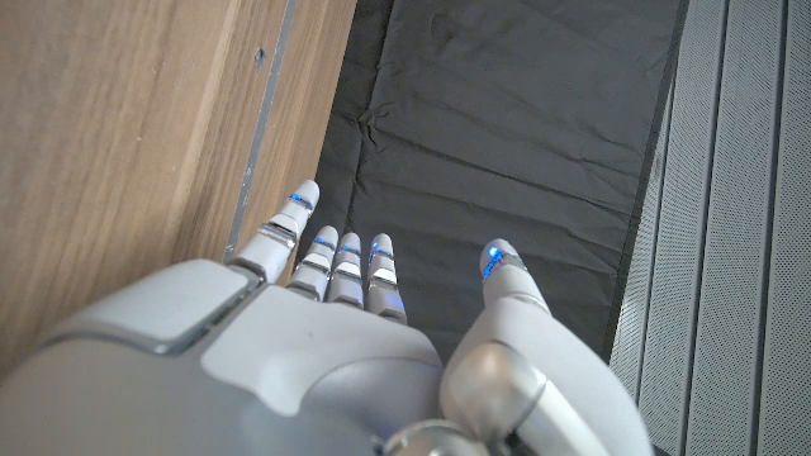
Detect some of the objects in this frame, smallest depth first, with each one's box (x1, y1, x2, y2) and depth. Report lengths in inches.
brown wooden cabinet: [0, 0, 355, 375], 5.0 in
black fabric sheet: [302, 0, 679, 360], 26.4 in
gray perforated metal panel: [639, 0, 726, 455], 48.3 in
gray perforated metal panel: [610, 87, 672, 399], 55.5 in

